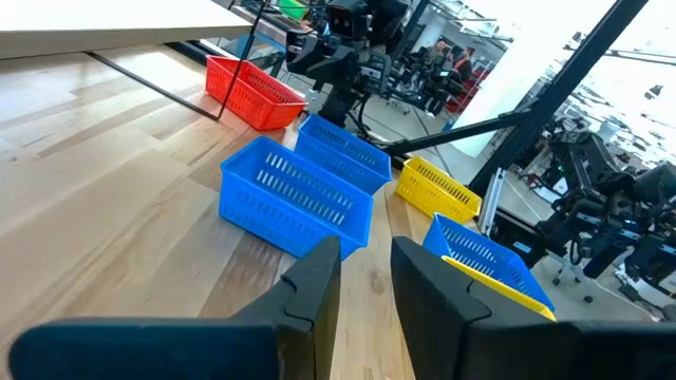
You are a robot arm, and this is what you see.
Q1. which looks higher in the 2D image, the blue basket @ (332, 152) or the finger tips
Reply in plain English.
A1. The blue basket @ (332, 152) is higher in the 2D image.

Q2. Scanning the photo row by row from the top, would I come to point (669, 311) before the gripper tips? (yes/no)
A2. No.

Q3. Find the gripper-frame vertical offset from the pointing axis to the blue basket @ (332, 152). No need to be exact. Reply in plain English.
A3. Shift 6 centimetres down.

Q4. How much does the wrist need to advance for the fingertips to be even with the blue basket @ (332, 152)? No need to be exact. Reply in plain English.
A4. I'd say 39 centimetres.

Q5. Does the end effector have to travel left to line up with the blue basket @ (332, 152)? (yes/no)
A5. Yes

